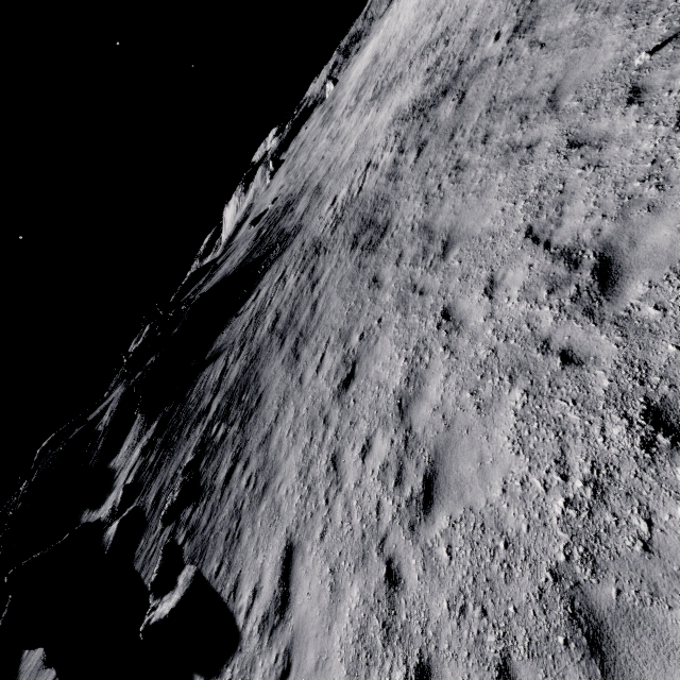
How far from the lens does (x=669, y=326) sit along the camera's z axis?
3963 millimetres

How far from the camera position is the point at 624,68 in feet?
21.9

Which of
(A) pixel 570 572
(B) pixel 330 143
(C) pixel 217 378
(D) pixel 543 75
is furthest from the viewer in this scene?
(B) pixel 330 143

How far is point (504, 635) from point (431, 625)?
38.8 inches

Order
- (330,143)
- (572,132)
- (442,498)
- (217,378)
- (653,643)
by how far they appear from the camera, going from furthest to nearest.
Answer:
(330,143)
(217,378)
(572,132)
(442,498)
(653,643)

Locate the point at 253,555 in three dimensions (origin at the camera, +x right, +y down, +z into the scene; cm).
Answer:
(-215, 533, 843)

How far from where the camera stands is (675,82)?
5574 mm

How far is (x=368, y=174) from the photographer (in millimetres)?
18016

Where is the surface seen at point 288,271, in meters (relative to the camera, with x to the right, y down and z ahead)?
(-3.07, -4.08, 20.23)

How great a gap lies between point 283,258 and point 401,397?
60.0 ft

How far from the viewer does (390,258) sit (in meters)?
10.8

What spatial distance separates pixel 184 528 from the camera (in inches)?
479

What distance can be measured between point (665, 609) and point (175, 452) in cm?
1918

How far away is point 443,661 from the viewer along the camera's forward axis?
4.07 m

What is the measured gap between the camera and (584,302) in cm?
493

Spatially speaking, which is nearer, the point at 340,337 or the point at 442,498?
the point at 442,498

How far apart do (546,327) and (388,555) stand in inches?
171

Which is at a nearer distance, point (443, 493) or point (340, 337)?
point (443, 493)

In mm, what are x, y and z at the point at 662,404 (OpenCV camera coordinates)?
(3475, 693, 3664)

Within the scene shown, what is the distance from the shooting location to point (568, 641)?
332 cm

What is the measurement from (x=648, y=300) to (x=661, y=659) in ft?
12.1

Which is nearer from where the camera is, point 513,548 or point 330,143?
point 513,548

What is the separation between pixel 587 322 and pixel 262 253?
2882 centimetres
